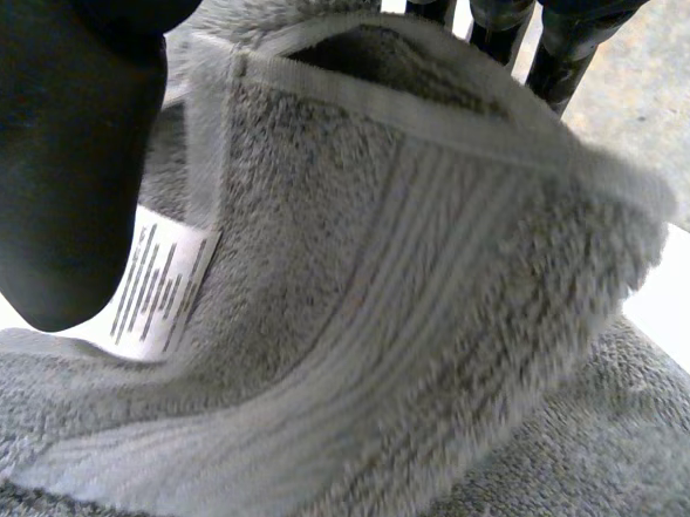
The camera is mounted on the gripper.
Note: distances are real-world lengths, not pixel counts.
the spot at x=586, y=135 → the spot at x=592, y=126 length ... 15 mm
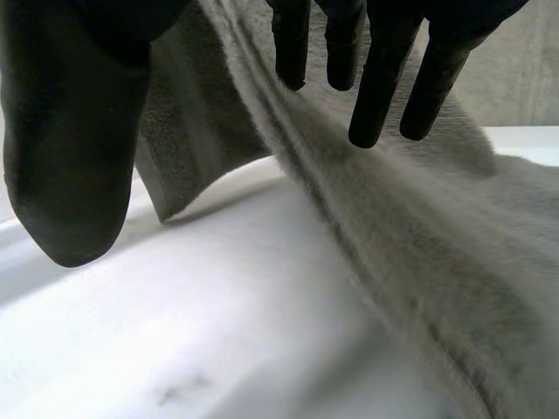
the spot at x=482, y=94 → the spot at x=526, y=101 length ... 68 mm
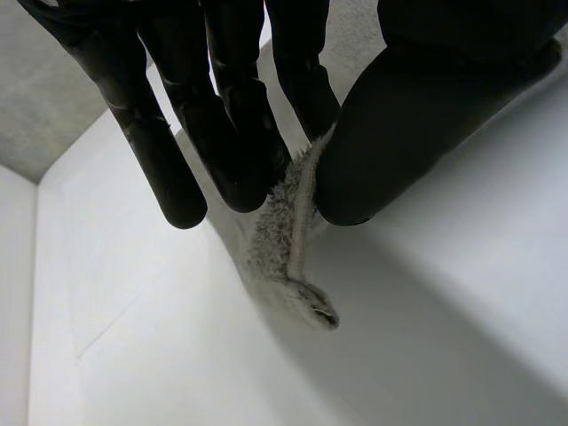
the spot at x=377, y=337 → the spot at x=210, y=360 length ... 123 mm
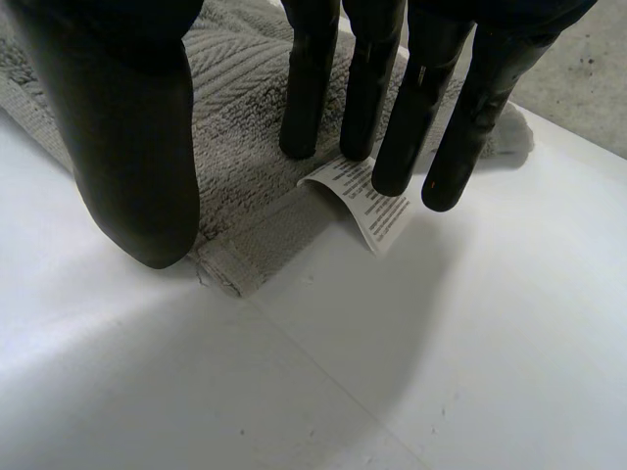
the spot at x=570, y=85 → the spot at x=601, y=147 length ... 86 mm
